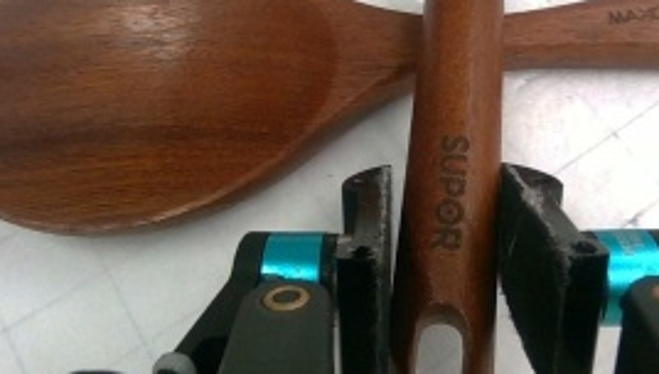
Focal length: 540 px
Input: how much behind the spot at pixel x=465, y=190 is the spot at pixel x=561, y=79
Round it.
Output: 5 cm
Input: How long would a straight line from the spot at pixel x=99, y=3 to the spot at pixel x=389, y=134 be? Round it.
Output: 8 cm
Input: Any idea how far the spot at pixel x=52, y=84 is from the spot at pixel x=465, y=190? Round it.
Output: 10 cm
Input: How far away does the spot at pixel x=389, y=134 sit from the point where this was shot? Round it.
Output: 13 cm
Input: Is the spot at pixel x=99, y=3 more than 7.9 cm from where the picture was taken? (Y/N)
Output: Y
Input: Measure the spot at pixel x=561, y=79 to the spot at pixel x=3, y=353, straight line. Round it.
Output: 15 cm
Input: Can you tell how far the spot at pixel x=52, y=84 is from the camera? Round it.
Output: 14 cm
